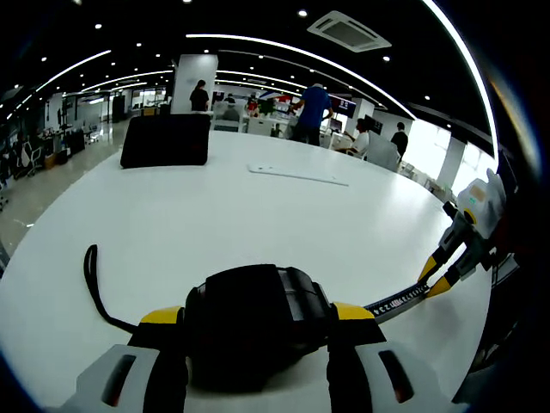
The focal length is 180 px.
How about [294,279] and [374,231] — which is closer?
[294,279]

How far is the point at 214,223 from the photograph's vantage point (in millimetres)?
239

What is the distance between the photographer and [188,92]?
402.7 cm

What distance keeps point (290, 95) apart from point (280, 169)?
22.270 feet

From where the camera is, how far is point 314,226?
0.277 m

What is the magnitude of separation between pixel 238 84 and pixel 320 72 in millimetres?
3025

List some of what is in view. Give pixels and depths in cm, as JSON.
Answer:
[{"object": "black tape measure case", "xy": [258, 313], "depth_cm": 6.5}]

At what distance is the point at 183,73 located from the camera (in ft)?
11.854

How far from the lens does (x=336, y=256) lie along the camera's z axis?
228 mm

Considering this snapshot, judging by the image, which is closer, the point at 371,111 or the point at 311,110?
the point at 311,110

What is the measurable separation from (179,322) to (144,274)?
0.351 feet

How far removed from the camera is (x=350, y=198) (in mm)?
414

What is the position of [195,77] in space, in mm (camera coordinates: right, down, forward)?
(-2032, -4051, 3833)

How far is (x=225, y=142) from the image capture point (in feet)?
2.129

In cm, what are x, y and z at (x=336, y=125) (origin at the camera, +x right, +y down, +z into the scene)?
(158.3, -207.3, 348.1)

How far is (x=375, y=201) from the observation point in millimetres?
438

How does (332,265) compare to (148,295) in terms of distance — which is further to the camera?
(332,265)

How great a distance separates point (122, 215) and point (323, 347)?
298 mm
